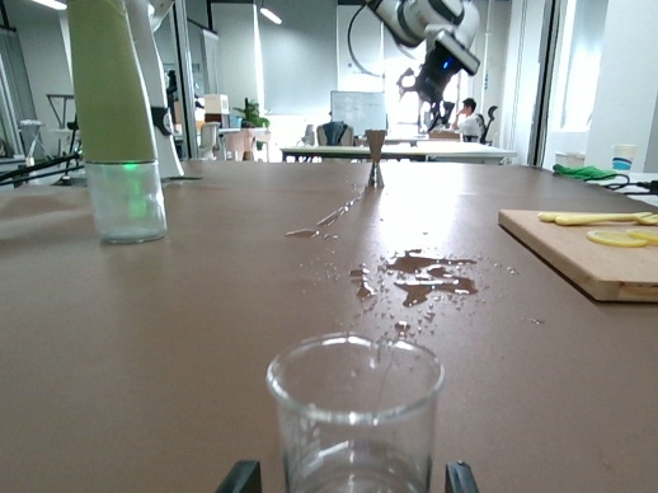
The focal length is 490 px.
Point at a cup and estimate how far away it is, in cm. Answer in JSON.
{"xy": [355, 397], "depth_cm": 18.2}
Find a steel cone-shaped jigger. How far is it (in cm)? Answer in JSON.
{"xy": [375, 136], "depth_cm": 93.2}
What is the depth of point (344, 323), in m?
0.327
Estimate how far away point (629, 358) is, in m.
0.283
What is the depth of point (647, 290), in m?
0.368
